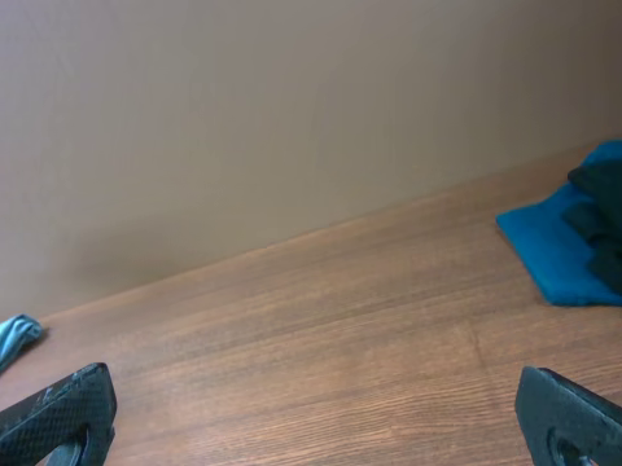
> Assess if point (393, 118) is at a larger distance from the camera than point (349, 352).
yes
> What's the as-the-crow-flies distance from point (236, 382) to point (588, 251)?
34.1 cm
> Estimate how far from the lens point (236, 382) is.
39.6 cm
